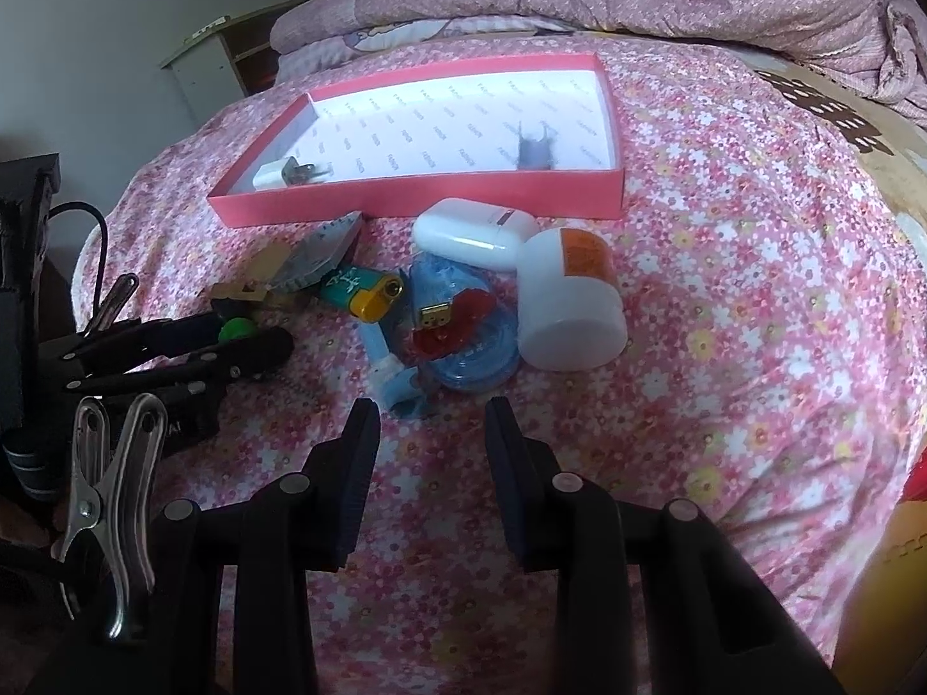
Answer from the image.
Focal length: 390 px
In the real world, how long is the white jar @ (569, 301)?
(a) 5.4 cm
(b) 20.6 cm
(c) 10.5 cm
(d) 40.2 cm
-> a
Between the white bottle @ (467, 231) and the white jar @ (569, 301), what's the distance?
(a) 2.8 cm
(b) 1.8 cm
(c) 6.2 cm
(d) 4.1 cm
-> c
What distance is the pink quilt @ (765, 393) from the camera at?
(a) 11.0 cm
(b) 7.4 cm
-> a
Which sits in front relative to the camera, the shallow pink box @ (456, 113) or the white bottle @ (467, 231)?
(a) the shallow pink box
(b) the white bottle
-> b
